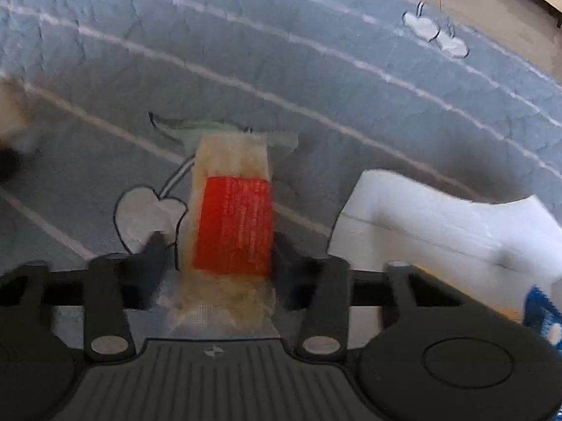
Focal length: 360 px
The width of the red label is 2.5cm.
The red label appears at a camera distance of 12.2cm.
